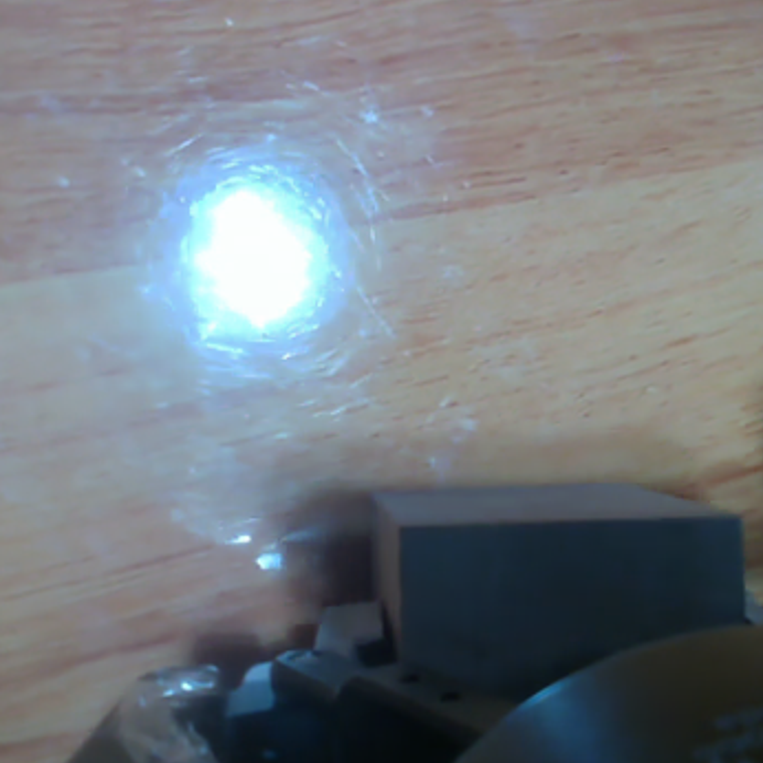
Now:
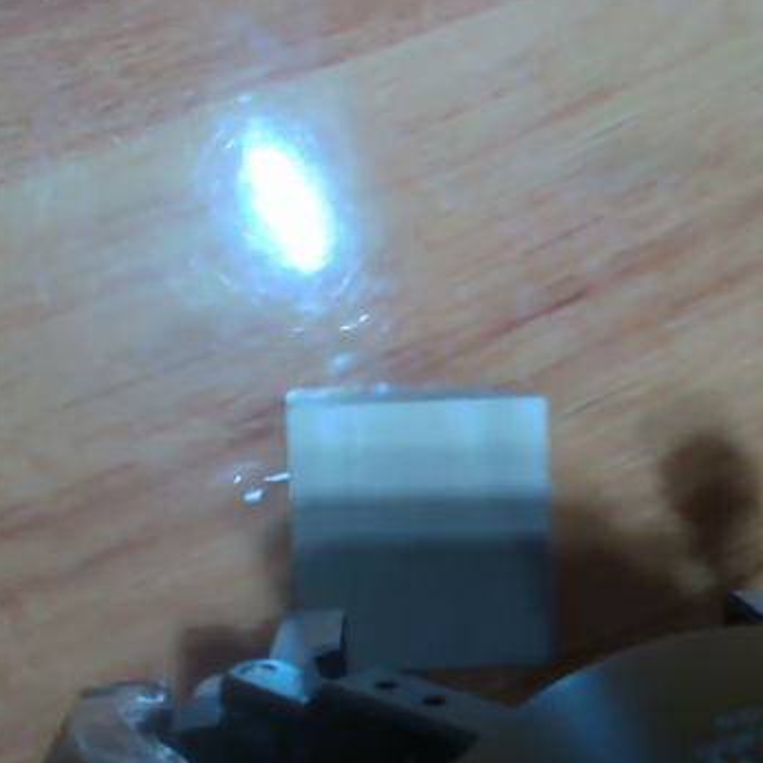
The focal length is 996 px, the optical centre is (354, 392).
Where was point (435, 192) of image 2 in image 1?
[3, 478]
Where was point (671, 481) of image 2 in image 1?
out of view
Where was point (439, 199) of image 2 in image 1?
[7, 487]
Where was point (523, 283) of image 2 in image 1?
[97, 610]
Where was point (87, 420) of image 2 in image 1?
out of view
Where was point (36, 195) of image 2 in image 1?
out of view
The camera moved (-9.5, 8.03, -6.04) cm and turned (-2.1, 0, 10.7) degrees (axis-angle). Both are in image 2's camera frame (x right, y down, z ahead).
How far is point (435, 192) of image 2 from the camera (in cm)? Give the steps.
In image 1: (3, 478)
Lens distortion: small
Corrected for the turn = (3, 478) rotated by (2.1, 0, -10.7) degrees = (23, 505)
Shift in x = 23 − 435 = -412 px
Pixels from centre = 23 − 354 = -331 px
Depth = (focal length × move right − pixels from centre × move ahead) ÷ shift = (996 × (-9.5) − (-331) × (-6.04)) ÷ (-412) = (-9462 − 1999.24) ÷ (-412) = -11461.24 ÷ (-412) = 27.8 cm
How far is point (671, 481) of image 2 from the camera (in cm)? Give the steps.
In image 1: out of view, so can't triangulate
Estimated depth ≈ 28.7 cm
